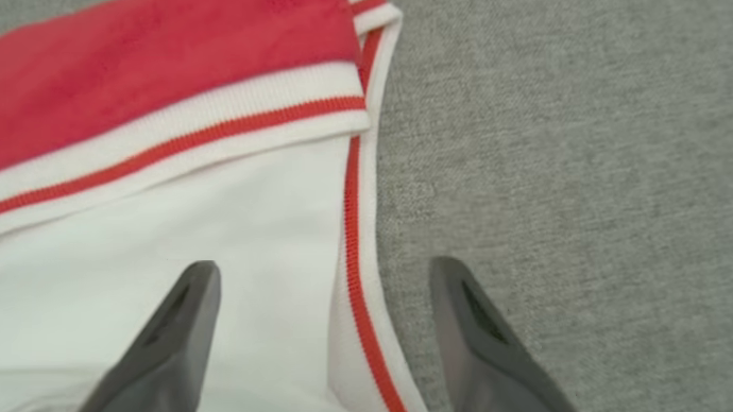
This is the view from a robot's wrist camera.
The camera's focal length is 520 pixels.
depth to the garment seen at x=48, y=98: 123 millimeters
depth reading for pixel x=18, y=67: 127 millimeters
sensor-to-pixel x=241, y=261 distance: 118 millimeters
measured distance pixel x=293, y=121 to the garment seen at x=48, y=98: 63 millimeters
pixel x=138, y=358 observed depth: 77 millimeters
